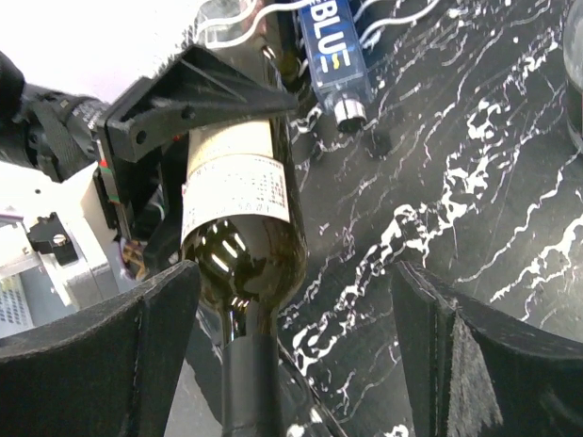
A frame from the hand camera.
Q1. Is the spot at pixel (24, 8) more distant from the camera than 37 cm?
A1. Yep.

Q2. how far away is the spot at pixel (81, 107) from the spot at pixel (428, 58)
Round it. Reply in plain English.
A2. 36 cm

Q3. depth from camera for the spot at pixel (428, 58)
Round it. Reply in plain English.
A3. I'd say 45 cm.

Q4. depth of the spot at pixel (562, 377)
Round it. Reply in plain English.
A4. 5 cm or so.

